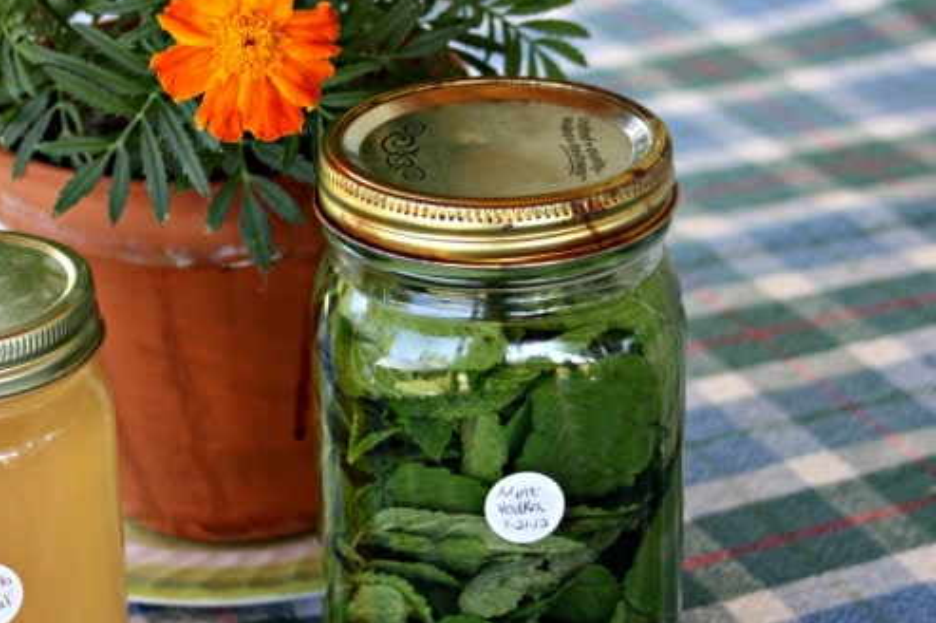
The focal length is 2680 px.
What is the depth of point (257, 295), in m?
0.772
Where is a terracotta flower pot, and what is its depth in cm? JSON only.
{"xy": [190, 354], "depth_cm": 78.1}
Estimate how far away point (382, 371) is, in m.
0.686
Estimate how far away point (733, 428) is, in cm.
89.4
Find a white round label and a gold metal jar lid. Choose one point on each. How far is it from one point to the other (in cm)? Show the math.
White round label: pixel (524, 508), depth ~ 68.1 cm
Gold metal jar lid: pixel (496, 169), depth ~ 68.3 cm
Difference across the image ~ 8.6 cm
Depth difference = 68.3 - 68.1 = 0.2 cm
Distance = sqrt(difference across the image**2 + depth difference**2) = sqrt(8.6**2 + 0.2**2) = 8.6 cm
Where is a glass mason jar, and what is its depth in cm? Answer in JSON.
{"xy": [500, 432], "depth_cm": 67.8}
